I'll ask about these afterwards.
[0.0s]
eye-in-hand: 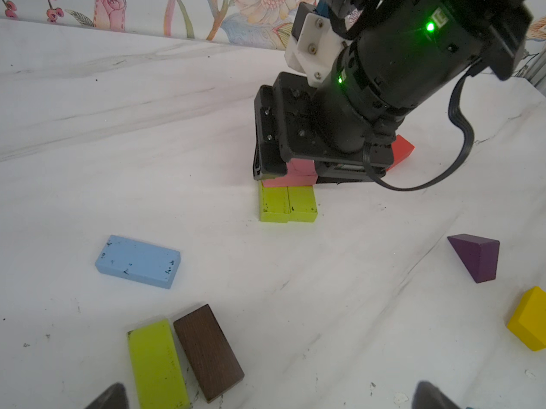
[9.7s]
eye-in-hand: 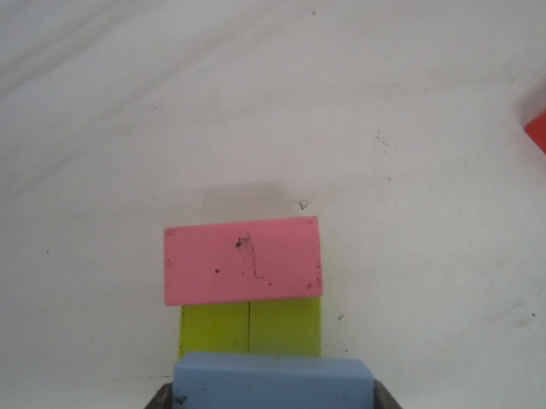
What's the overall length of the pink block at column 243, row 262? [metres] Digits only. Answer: 0.060
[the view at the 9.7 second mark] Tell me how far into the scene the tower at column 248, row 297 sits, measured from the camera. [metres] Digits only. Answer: 0.110
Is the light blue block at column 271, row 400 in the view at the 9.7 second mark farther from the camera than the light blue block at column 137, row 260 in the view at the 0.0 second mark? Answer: no
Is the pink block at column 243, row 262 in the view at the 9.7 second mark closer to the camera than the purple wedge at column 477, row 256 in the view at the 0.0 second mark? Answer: yes
